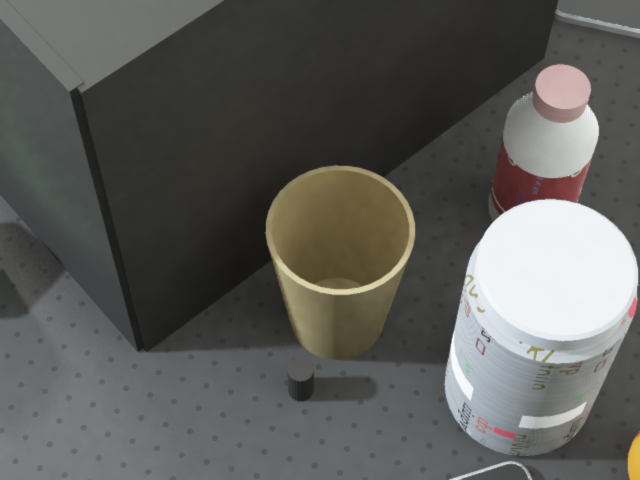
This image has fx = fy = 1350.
- What's the range from the camera to the bottle at (x=545, y=142)?
a: 137in
b: 29in
c: 64in
- b
- what is distance of the cup at (x=339, y=251) to the camera
a: 19in
b: 31in
- b
- Depth of the cap at (x=300, y=379) minus depth of the jar at (x=539, y=325)?
a: 5in
b: 7in
- a
- camera to point (x=247, y=25) distance pls
a: 118in
b: 24in
c: 41in
d: 70in
- b
